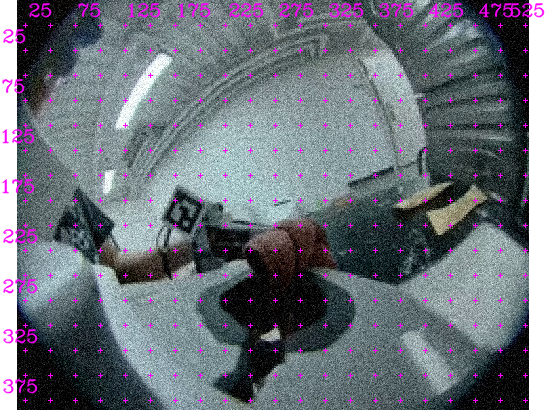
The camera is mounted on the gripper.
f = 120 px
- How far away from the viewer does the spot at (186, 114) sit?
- The spot at (186, 114) sits about 1.50 m away.
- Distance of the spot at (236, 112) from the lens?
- Estimated at 1.76 m.
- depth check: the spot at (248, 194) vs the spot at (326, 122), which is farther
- The spot at (248, 194) is further away.
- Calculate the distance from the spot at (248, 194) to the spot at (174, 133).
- They're about 1.95 m apart.
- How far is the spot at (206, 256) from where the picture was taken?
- About 0.16 m from the camera.
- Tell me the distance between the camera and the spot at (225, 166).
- Somewhere near 2.12 m.
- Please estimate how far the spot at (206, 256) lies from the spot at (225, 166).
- Just about 2.26 m.
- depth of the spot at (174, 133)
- It's roughly 1.77 m from the lens.
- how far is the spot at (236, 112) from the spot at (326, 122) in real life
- Close to 1.50 m.
